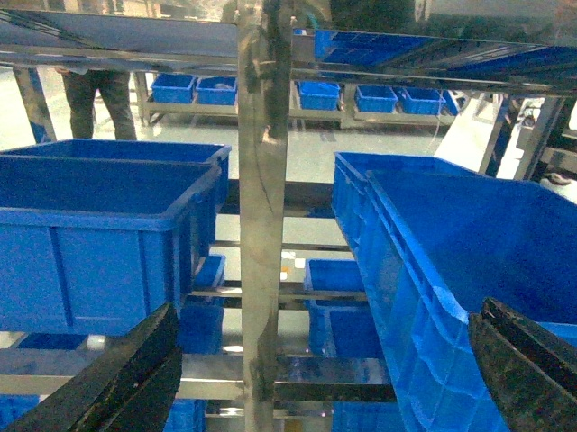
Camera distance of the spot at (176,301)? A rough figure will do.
49 centimeters
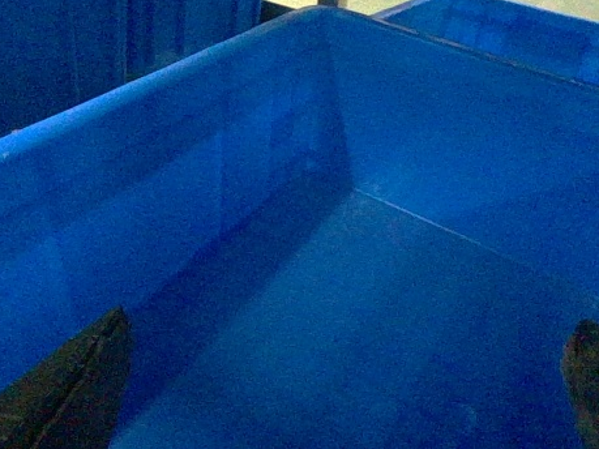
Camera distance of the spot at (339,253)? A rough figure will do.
45 centimeters
